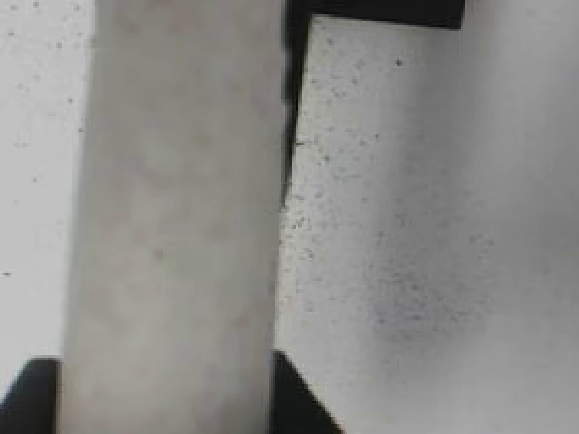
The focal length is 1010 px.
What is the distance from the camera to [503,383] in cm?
23.8

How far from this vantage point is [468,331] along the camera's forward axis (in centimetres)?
23.3

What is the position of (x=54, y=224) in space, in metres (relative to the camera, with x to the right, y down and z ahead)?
(-0.054, 0.002, 0.229)

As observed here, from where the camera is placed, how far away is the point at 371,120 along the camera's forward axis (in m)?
0.22

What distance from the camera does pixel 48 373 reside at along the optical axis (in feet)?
0.35

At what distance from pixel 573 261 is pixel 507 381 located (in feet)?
0.11

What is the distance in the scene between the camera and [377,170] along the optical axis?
220mm

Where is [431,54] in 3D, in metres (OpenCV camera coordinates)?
(0.028, -0.033, 0.210)

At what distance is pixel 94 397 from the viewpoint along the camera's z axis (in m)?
0.08

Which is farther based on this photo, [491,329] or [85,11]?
[491,329]

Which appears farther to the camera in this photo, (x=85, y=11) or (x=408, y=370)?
(x=408, y=370)

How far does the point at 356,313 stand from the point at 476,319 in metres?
0.03

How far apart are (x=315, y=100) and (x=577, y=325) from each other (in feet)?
0.25

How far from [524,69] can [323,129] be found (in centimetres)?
4.1

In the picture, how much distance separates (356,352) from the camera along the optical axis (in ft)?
0.78

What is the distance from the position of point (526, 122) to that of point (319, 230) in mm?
48

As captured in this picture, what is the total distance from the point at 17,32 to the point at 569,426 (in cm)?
15.2

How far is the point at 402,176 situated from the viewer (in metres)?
0.22

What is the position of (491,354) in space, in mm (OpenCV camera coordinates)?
(45, 31, 235)

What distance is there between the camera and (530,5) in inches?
8.08
